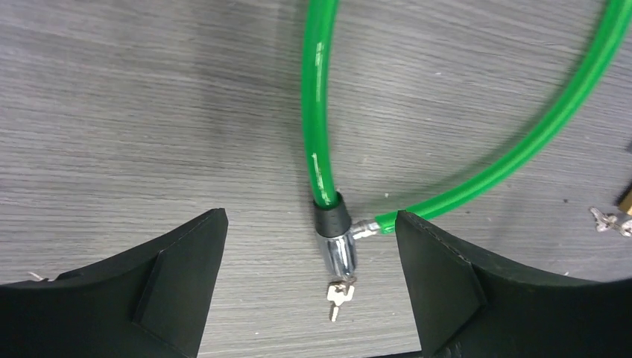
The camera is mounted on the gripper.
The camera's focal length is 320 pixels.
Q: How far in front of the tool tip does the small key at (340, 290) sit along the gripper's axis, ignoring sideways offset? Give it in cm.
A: 0.9
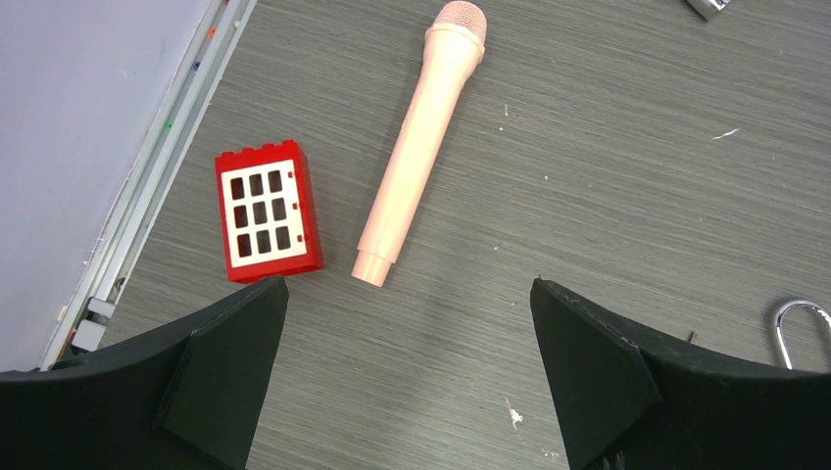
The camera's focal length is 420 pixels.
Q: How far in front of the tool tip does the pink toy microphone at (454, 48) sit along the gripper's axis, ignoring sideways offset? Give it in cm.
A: 23.6
